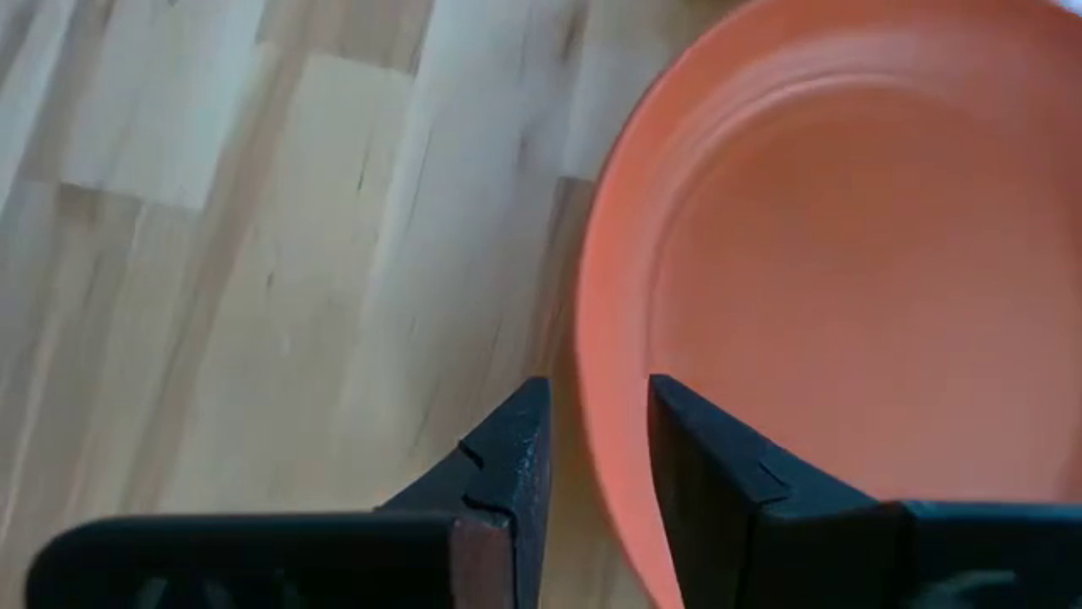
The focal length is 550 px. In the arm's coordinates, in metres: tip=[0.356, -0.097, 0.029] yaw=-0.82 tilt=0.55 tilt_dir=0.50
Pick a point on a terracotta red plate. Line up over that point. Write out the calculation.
Terracotta red plate: pixel (832, 269)
Going straight down, the gripper lands at: (594, 397)
Error right in the picture ≈ 0.079 m
Error up in the picture ≈ 0.037 m
Picture right, in the arm's axes = (cos(yaw), sin(yaw)) = (cos(-0.82), sin(-0.82)) = (0.682, -0.731)
Picture up, in the arm's axes = (-sin(yaw), cos(yaw)) = (0.731, 0.682)
Move = error right × picture right + error up × picture up = 0.079 × (0.682, -0.731) + 0.037 × (0.731, 0.682) = (0.081, -0.033) m
Goal = tip + move = (0.356, -0.097) + (0.081, -0.033) = (0.437, -0.130) m
Length of the move = √(0.081² + (-0.033)²) = 0.087 m
Lined up already (within 0.02 m)? 0.087 ≥ 0.02, so no
